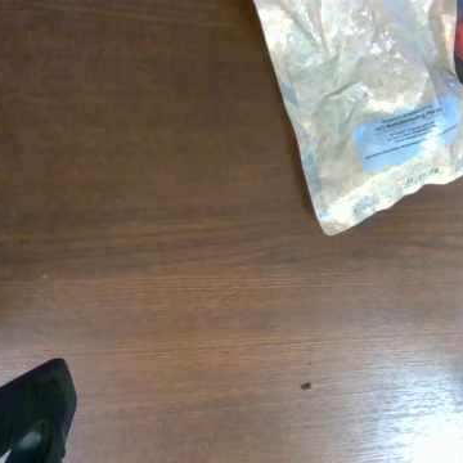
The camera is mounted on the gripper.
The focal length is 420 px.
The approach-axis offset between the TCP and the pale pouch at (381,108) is 22.2 centimetres.
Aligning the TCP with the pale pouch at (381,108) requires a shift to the right.
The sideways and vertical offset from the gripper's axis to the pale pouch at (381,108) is 6.8 centimetres right and 2.3 centimetres up.
